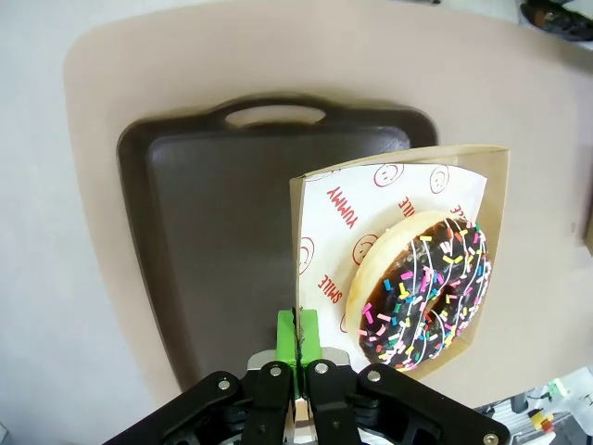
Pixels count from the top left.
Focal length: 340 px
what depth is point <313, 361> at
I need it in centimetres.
10.7 centimetres
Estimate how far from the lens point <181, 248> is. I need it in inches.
13.0 inches
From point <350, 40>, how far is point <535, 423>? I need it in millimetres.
1212 millimetres
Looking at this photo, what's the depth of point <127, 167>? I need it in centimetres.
27.4 centimetres
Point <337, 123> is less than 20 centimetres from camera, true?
no
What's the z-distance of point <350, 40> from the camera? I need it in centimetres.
26.2 centimetres
